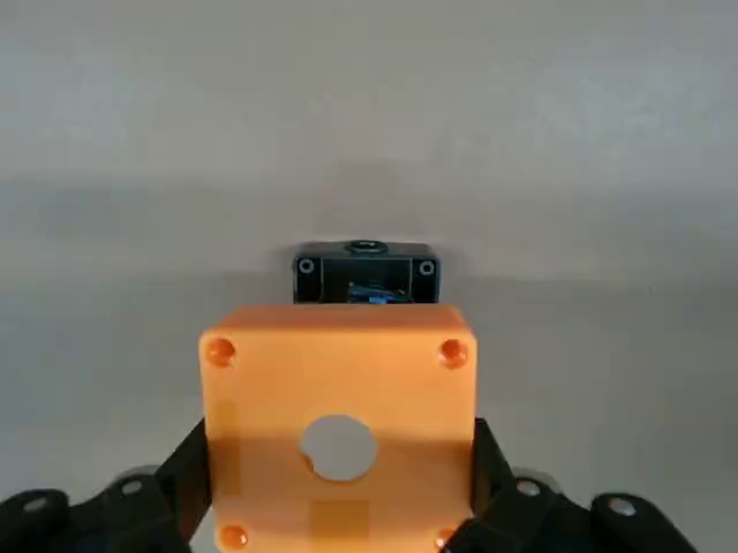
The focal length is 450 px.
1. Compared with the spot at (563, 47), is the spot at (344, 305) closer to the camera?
Yes.
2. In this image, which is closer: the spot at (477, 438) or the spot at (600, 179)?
The spot at (477, 438).
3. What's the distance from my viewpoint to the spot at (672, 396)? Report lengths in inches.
Approx. 10.5 inches.
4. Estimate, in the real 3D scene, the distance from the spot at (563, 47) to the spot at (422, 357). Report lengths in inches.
Approx. 7.2 inches.
